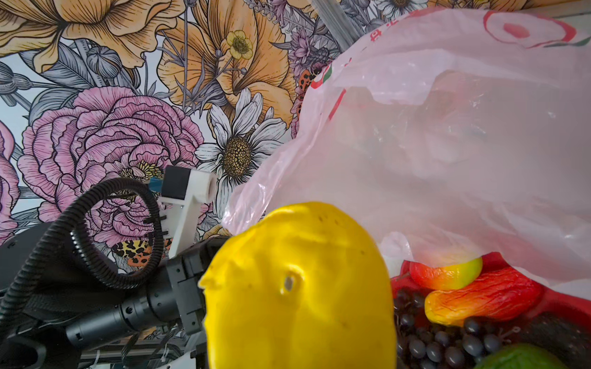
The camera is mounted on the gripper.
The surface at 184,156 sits 57 cm from the camera.
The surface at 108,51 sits 44 cm from the camera.
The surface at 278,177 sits 21 cm from the camera.
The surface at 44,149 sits 45 cm from the camera.
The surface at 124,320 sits 22 cm from the camera.
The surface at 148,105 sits 50 cm from the camera.
